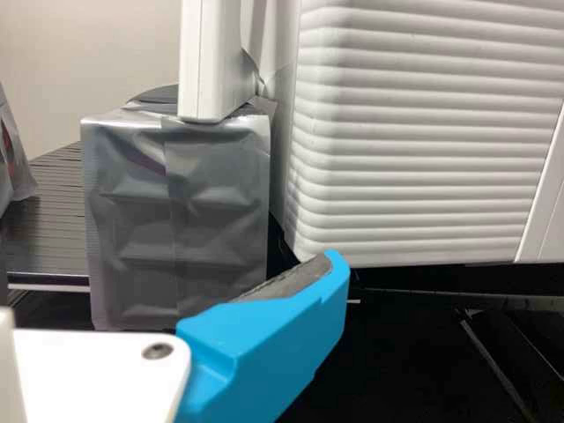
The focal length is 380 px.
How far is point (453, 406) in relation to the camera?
459 millimetres

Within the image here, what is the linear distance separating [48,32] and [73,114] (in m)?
0.170

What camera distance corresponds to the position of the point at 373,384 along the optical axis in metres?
0.482

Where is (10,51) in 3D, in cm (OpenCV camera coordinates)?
(-59.1, -35.1, 84.6)

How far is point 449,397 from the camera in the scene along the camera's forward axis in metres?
0.469

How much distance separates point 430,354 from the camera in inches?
20.76

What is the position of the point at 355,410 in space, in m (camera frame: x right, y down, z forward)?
(0.086, 0.231, 0.452)

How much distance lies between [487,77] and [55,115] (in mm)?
937

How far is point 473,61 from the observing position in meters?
0.179

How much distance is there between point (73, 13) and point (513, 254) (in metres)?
0.915

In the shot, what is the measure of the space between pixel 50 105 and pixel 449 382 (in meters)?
0.940

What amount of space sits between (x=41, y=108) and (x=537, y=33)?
973 millimetres

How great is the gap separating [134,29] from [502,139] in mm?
817

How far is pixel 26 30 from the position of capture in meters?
0.823

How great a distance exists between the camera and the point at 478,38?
0.579 feet

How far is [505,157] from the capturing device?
199mm

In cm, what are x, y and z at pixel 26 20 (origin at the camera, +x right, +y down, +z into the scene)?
(-53.5, -40.3, 81.5)

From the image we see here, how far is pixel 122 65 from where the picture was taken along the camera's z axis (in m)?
0.835
